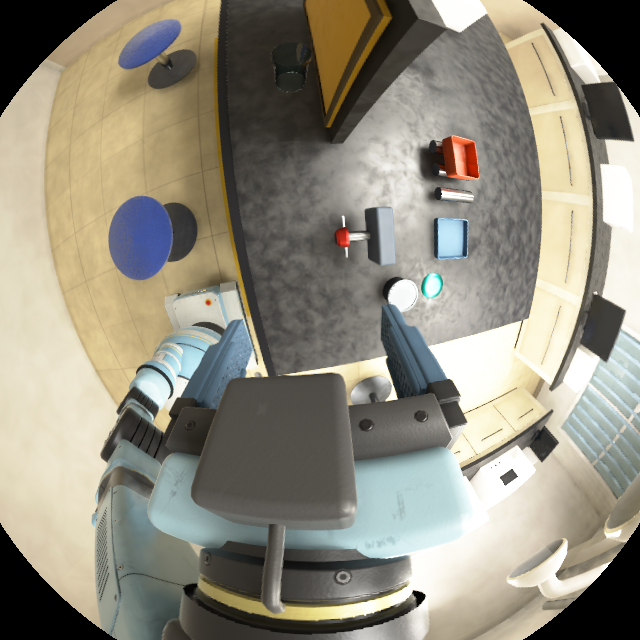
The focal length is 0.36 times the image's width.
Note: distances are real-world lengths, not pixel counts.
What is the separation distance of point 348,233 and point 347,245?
0.030 meters

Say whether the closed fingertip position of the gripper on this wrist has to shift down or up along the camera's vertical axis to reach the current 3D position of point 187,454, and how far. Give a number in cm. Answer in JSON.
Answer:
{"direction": "down", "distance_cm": 3.9}

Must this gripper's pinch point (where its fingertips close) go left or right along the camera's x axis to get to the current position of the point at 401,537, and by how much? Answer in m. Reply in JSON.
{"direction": "right", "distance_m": 0.023}

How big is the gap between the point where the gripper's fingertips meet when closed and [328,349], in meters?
0.643

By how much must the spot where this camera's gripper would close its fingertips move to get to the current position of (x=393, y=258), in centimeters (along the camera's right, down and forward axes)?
(17.8, -15.1, 34.8)

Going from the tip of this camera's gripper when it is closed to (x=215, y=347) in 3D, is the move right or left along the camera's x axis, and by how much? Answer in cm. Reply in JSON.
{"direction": "left", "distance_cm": 5.7}

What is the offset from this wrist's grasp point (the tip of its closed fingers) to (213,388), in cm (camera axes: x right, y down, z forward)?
(-4.6, 2.7, -5.9)

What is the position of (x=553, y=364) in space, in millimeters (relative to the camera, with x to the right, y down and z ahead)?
(2483, 473, 1482)

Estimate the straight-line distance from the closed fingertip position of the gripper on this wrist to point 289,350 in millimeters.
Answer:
633

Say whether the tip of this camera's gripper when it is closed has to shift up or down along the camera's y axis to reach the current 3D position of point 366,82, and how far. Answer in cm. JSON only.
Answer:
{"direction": "up", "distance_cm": 37.7}

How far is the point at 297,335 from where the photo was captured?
75.5 centimetres

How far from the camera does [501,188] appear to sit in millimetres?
603

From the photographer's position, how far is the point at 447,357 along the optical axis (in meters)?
1.997

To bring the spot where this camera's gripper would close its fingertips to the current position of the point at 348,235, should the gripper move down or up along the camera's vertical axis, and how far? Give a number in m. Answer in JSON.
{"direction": "up", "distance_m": 0.205}

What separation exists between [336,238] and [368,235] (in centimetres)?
8.1

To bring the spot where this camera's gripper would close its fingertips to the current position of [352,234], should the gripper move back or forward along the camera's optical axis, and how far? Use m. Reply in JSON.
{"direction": "forward", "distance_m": 0.366}

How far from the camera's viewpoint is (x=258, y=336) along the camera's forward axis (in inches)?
28.85

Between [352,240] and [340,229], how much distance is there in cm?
4.1

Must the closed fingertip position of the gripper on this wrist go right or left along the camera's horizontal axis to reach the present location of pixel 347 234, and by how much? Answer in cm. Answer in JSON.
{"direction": "right", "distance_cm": 7.0}

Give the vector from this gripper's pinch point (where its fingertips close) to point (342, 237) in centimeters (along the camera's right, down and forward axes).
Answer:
(5.8, -20.1, 35.5)
